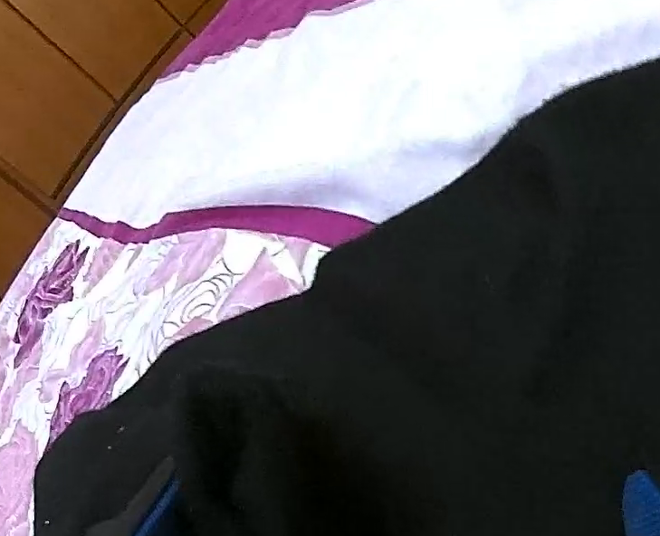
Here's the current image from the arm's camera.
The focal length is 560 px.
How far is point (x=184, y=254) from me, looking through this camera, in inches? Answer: Relative to the camera, point (x=184, y=254) sits at a depth of 12 in.
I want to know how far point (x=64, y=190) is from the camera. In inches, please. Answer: The distance from the camera to point (x=64, y=190) is 66 in.
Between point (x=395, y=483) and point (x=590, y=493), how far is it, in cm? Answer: From point (x=590, y=493) to point (x=395, y=483) it is 5 cm.
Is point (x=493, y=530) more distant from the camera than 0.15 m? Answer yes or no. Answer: no
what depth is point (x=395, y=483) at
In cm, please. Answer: The camera is separated from point (x=395, y=483) by 13 cm.
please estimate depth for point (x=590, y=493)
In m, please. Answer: The distance from the camera to point (x=590, y=493) is 0.10 m.
